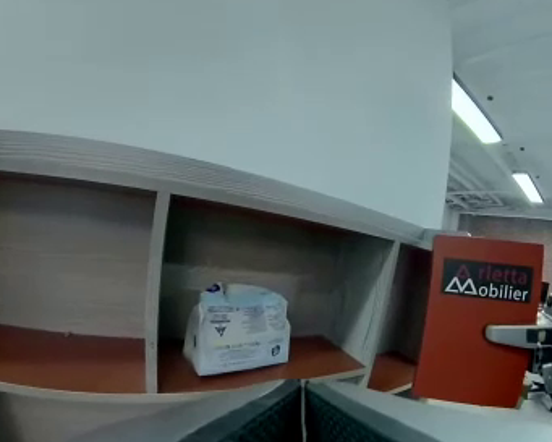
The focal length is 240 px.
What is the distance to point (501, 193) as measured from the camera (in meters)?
3.67

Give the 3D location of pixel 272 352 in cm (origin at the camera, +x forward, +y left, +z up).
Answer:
(29.8, 0.7, -17.5)

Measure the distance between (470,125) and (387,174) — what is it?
6.499ft

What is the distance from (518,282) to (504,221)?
229.13 inches

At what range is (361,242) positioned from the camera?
39.9 cm

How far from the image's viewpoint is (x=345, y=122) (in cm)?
45.4

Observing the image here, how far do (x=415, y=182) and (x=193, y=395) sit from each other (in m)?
0.61

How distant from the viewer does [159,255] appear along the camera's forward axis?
0.698ft

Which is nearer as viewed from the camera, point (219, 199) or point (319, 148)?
point (219, 199)

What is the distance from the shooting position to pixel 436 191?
587 mm

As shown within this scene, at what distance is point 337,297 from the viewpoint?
0.43m

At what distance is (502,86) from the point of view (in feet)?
5.17

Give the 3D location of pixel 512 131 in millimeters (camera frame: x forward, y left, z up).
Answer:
(2080, -2662, 1169)

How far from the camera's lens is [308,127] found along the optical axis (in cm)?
42.1

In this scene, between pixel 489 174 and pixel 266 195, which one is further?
pixel 489 174

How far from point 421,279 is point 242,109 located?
1.746 feet

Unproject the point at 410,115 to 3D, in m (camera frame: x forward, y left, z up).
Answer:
(0.535, -0.317, 0.267)

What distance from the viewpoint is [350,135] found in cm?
45.9

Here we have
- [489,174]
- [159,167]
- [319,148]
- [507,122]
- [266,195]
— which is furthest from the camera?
[489,174]

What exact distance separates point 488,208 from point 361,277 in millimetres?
5915

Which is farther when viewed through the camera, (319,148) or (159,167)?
(319,148)

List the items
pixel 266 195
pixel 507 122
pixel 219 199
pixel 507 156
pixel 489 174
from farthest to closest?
pixel 489 174, pixel 507 156, pixel 507 122, pixel 266 195, pixel 219 199

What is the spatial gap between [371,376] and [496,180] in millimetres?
4840
